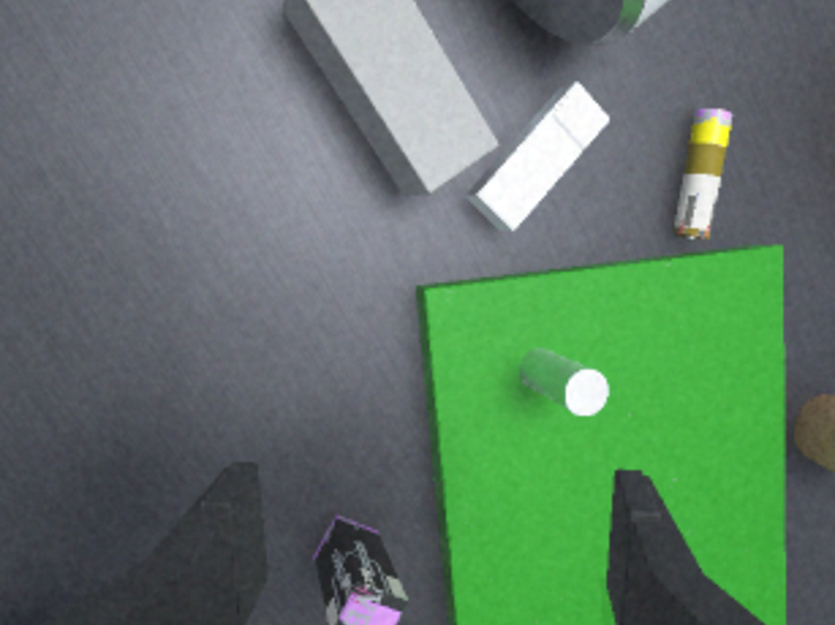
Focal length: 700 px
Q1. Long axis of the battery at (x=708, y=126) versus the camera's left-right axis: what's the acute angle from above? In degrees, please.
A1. 81

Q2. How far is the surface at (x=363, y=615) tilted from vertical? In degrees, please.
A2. 89

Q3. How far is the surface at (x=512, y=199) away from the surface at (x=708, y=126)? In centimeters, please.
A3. 9

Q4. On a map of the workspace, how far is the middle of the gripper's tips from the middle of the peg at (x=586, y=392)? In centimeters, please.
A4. 7

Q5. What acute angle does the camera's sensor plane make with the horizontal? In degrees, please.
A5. 15

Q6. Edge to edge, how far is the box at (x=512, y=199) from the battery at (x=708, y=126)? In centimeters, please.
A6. 4

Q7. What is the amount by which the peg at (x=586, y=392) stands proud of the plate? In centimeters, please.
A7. 4

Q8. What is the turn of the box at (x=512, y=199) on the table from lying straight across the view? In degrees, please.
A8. 48

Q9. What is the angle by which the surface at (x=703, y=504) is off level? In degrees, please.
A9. 0

